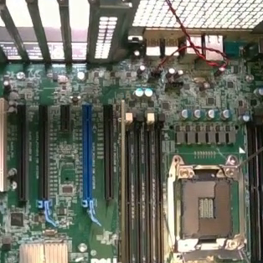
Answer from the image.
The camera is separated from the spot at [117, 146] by thirty-two centimetres.
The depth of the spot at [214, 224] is thirty-three centimetres.
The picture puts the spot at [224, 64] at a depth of thirty-five centimetres.
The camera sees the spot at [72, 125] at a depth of thirty-two centimetres.
